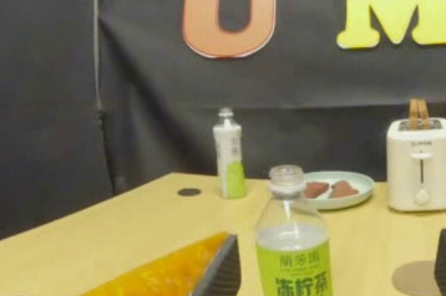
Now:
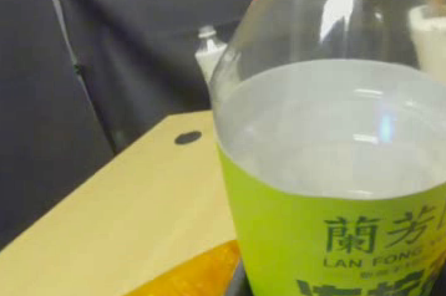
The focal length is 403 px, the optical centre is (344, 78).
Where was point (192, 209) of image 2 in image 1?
[182, 241]
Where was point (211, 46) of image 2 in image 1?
[227, 124]
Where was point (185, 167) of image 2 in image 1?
[180, 214]
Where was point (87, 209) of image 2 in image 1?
[91, 224]
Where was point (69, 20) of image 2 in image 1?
[103, 70]
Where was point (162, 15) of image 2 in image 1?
[186, 89]
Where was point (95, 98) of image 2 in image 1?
[108, 143]
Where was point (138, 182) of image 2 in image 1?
[138, 215]
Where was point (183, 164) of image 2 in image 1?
[179, 212]
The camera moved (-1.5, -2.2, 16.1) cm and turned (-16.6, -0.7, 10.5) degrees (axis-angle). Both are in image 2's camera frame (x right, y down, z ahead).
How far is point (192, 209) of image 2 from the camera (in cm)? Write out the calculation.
In image 1: (182, 241)
Lens distortion: too large to triangulate
Depth by eye ≈ 44.2 cm
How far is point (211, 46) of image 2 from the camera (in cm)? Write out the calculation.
In image 1: (227, 124)
Lens distortion: too large to triangulate
Depth by eye ≈ 62.6 cm
